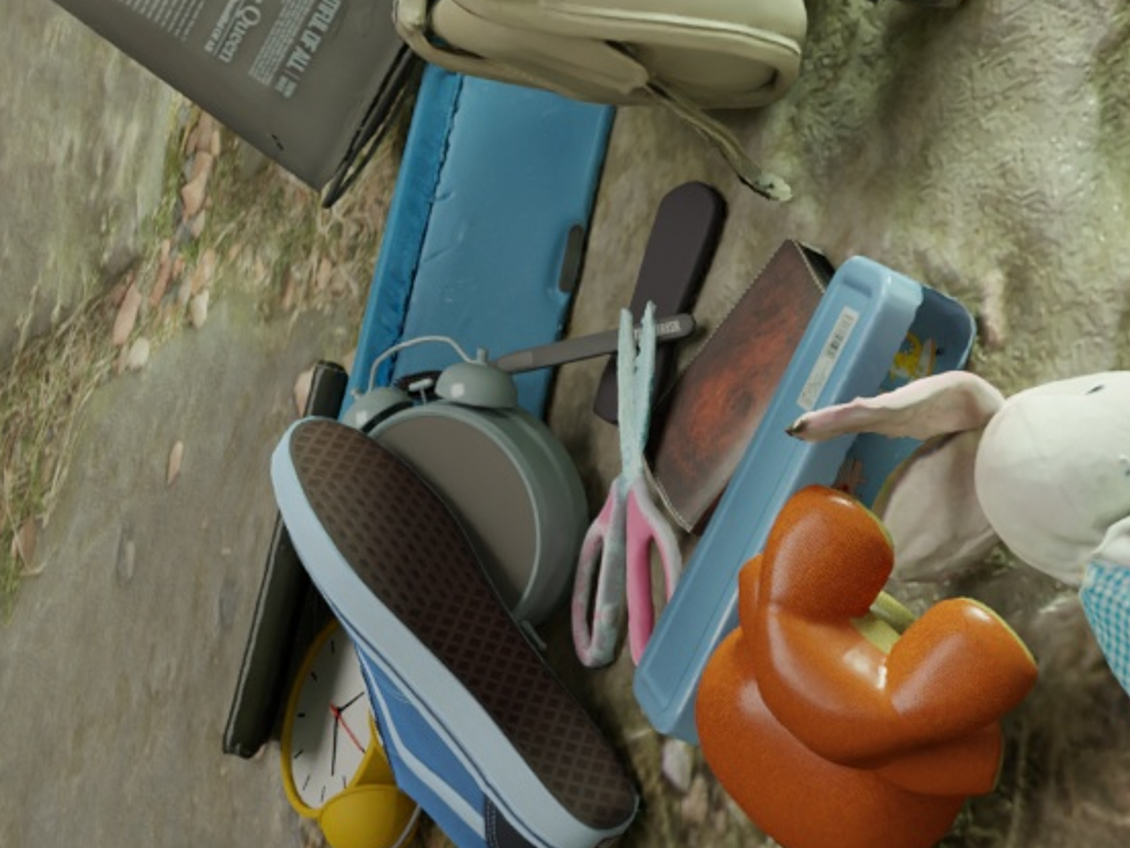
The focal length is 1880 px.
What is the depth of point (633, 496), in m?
0.858
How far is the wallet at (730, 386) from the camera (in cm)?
83.0
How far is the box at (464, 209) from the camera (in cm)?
101.0
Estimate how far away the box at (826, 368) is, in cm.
76.2
